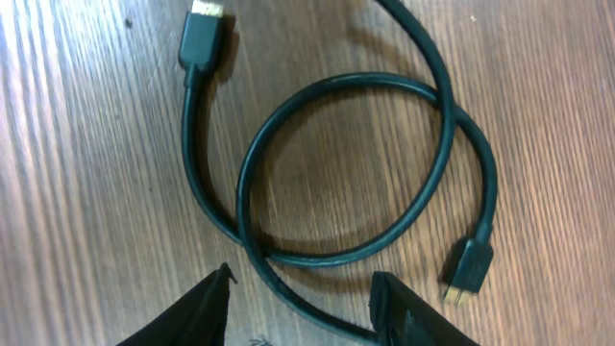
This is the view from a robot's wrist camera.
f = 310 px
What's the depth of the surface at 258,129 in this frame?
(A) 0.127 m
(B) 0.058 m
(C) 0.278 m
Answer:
(A) 0.127 m
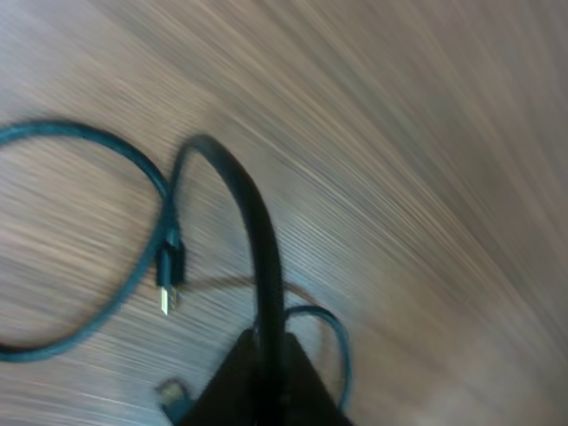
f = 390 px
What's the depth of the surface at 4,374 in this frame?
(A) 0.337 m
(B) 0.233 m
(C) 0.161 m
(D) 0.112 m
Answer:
(C) 0.161 m
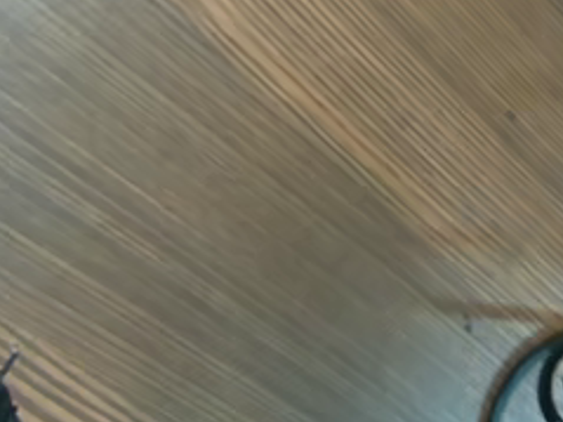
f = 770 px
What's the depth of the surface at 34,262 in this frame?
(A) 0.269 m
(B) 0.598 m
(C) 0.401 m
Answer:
(A) 0.269 m
